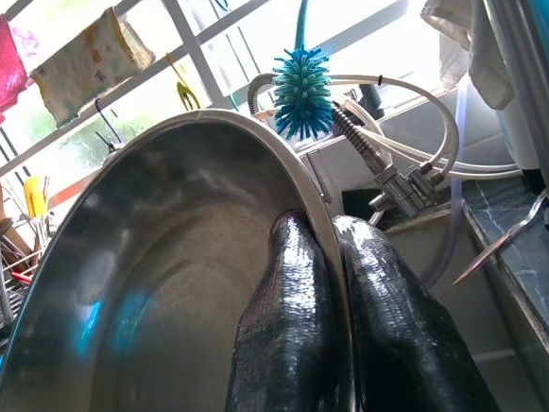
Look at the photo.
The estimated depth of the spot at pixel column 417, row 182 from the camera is 363 millimetres.
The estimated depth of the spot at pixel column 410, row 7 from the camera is 492 millimetres.
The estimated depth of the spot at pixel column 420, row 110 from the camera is 499 millimetres.
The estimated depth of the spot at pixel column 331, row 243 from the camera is 80 millimetres.
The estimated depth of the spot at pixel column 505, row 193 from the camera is 420 millimetres.
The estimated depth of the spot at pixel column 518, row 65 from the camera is 268 millimetres.
